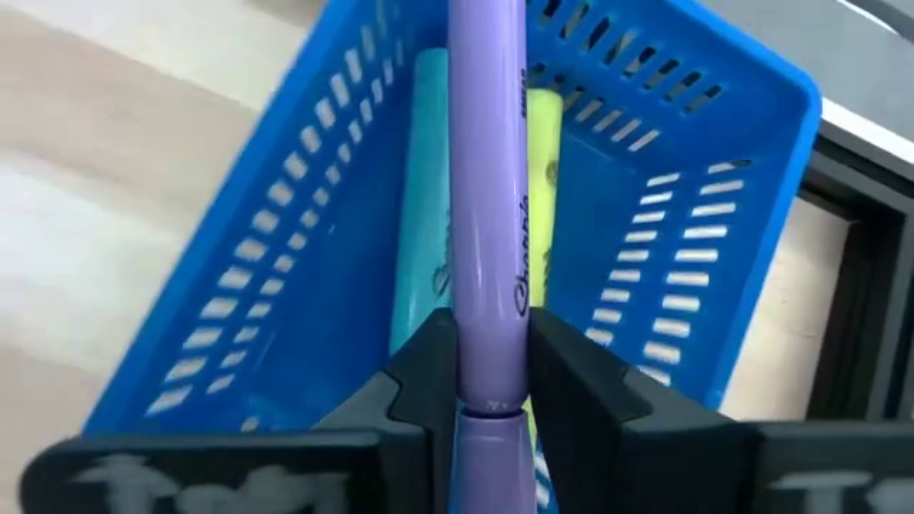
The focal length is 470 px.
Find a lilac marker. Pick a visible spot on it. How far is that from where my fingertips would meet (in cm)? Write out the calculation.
Where the fingertips would meet: pixel (499, 332), depth ≈ 10.9 cm
Lilac marker: pixel (487, 36), depth ≈ 9.2 cm
Forward = object depth - fingertip depth = 9.2 - 10.9 = -1.7 cm
Right of the fingertips ≈ -0.4 cm
Down from the fingertips ≈ -6.2 cm
Straight-line distance = sqrt(forward^2 + right^2 + down^2) = sqrt((-1.7)^2 + (-0.4)^2 + (-6.2)^2) = 6.4 cm
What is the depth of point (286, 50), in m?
0.157
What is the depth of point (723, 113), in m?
0.129
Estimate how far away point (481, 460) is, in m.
0.091
